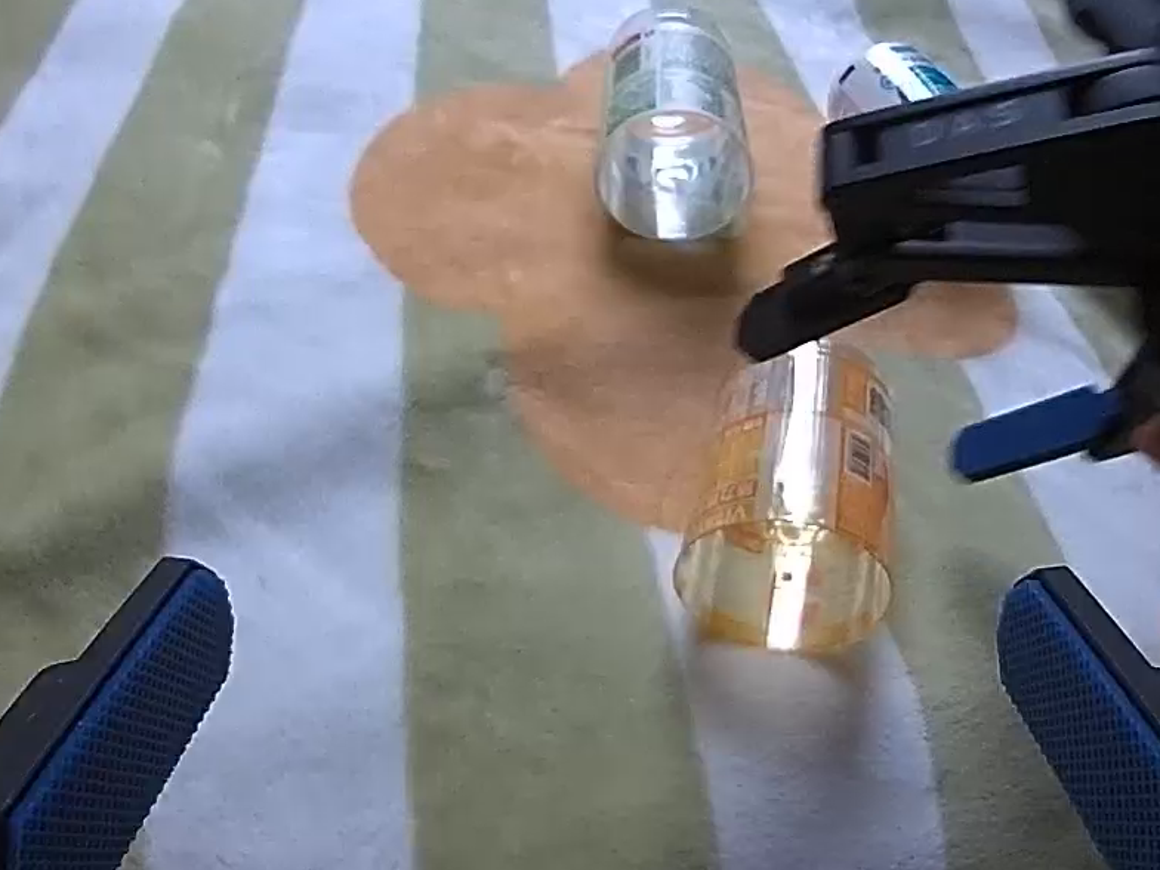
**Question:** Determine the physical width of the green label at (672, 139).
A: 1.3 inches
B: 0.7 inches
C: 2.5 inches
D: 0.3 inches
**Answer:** C

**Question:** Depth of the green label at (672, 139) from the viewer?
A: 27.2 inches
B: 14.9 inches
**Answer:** B

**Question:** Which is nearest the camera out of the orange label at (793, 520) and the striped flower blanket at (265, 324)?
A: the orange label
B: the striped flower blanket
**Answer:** A

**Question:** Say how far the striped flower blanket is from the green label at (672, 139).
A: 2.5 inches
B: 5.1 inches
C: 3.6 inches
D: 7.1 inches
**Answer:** D

